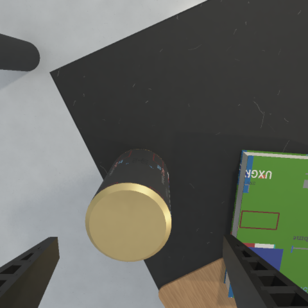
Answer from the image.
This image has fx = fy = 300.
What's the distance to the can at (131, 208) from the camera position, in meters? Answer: It's roughly 0.220 meters from the lens.
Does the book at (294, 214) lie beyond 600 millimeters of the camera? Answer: no
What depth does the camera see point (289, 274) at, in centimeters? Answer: 33.6 centimeters from the camera.
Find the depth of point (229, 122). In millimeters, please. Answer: Approximately 325 millimeters.
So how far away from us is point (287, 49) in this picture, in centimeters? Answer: It's roughly 30.5 centimeters from the lens.
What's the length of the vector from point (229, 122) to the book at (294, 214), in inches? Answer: Straight line: 4.8 inches.
